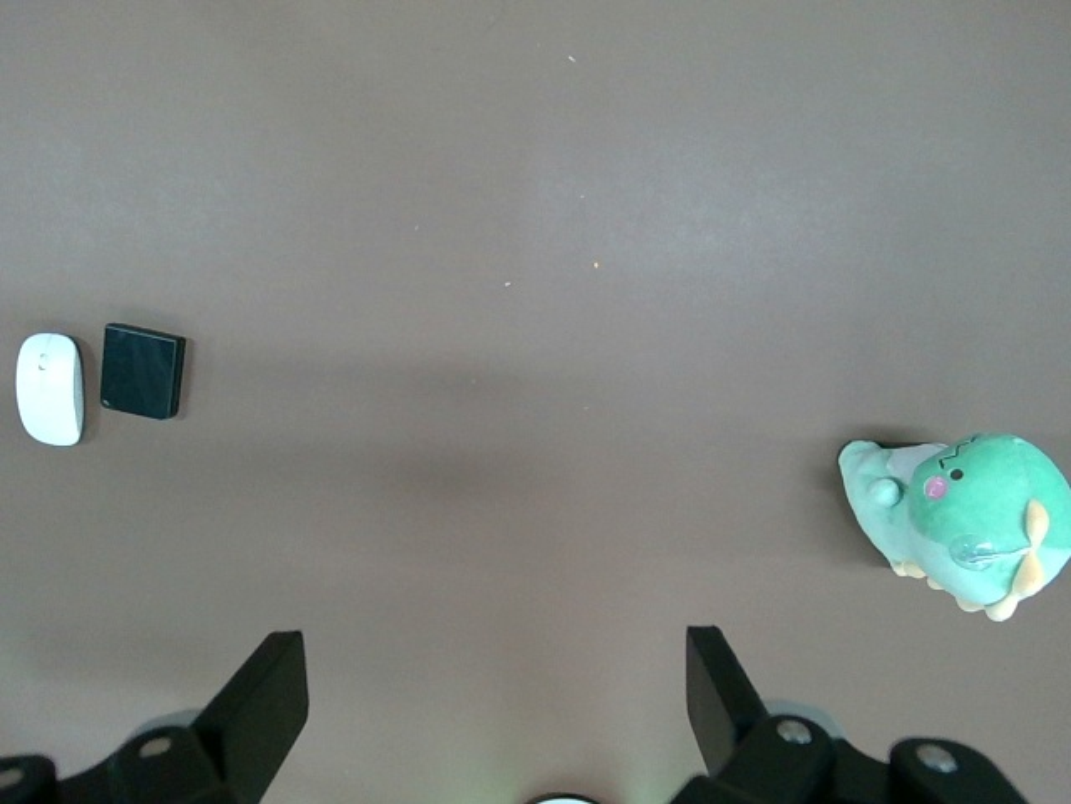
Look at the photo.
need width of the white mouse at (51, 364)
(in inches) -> 2.4
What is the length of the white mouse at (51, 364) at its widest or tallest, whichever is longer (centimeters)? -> 10.9
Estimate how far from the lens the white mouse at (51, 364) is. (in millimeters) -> 621
